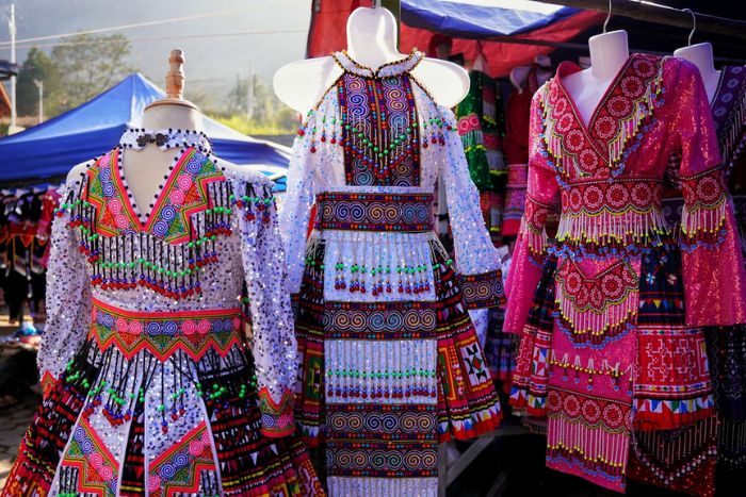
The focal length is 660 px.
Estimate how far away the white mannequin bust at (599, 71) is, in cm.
252.9
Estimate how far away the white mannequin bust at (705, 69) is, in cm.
277.5
